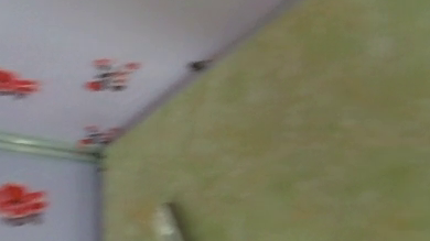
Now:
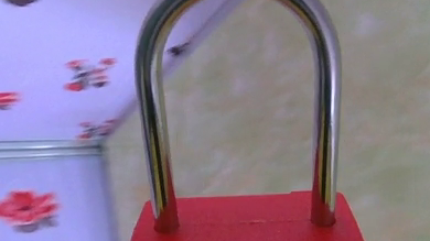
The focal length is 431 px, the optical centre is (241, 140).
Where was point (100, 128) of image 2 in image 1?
[103, 135]
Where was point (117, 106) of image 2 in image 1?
[126, 114]
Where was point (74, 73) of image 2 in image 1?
[98, 72]
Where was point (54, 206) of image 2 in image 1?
[44, 204]
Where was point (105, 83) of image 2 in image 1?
[123, 87]
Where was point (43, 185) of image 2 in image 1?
[38, 182]
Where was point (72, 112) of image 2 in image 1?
[82, 113]
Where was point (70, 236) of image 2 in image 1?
[53, 236]
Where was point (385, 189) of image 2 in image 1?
[386, 186]
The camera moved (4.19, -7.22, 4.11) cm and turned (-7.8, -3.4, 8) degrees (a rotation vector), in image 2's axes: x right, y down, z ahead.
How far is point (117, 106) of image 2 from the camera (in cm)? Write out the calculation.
In image 1: (126, 114)
Lens distortion: small
Corrected for the turn = (126, 114) rotated by (7.8, 3.4, -8) degrees = (145, 70)
Shift in y = 70 - 106 = -36 px
Pixels from centre = 70 - 140 = -70 px
Depth = (focal length * move down - pixels from centre * move ahead) / shift = (431 * (-7.22) - (-70) * 4.11) / (-36) = (-3111.82 - (-287.7)) / (-36) = -2824.12 / (-36) = 78.4 cm
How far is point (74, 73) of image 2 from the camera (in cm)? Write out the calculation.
In image 1: (98, 72)
Lens distortion: small
Corrected for the turn = (98, 72) rotated by (7.8, 3.4, -8) degrees = (110, 32)
Shift in y = 32 - 73 = -41 px
Pixels from centre = 32 - 140 = -108 px
Depth = (focal length * move down - pixels from centre * move ahead) / shift = (431 * (-7.22) - (-108) * 4.11) / (-41) = (-3111.82 - (-443.88)) / (-41) = -2667.94 / (-41) = 65.1 cm
